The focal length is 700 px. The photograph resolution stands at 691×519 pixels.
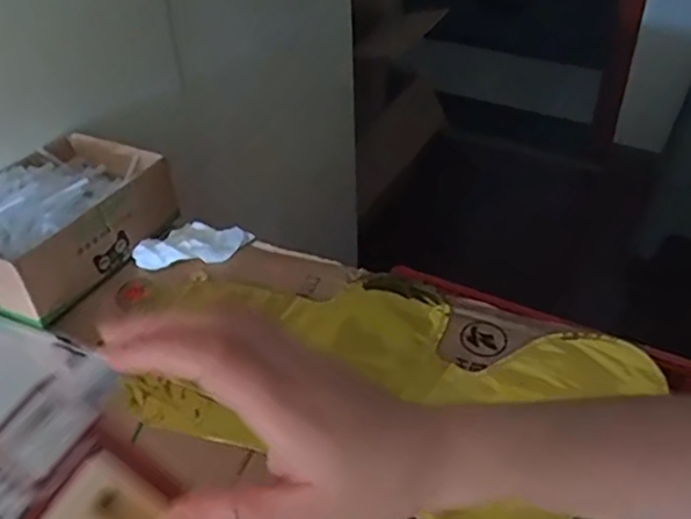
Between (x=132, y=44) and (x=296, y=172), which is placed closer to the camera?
(x=132, y=44)

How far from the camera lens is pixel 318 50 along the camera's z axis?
1.27 m

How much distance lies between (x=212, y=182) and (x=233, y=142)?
0.09 m

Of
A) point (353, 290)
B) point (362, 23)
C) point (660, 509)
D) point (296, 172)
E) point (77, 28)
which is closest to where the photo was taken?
point (660, 509)

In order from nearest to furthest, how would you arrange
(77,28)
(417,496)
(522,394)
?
(417,496) < (522,394) < (77,28)

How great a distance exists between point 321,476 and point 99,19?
66.3 cm

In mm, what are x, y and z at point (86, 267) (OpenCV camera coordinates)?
(-223, 7, 614)

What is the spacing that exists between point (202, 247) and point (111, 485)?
1.235 ft

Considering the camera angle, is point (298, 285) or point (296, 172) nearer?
point (298, 285)

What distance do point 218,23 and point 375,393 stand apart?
107.4 centimetres

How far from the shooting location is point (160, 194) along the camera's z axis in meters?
0.67

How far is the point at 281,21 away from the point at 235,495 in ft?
3.63

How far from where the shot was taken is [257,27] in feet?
4.09

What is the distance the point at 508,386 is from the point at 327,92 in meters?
0.89

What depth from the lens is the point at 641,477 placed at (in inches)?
13.34

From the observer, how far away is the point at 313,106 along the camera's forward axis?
1.34 m

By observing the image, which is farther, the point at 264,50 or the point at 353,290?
the point at 264,50

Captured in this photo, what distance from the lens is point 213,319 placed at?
0.869ft

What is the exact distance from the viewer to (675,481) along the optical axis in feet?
1.11

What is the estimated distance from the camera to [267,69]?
4.271 ft

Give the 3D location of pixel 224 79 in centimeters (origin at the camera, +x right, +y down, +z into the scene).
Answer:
(-22.4, -33.4, 130.2)

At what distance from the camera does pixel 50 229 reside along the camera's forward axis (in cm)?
58.4

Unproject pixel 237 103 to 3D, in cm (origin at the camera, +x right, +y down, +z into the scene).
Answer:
(-20.6, -29.6, 133.6)
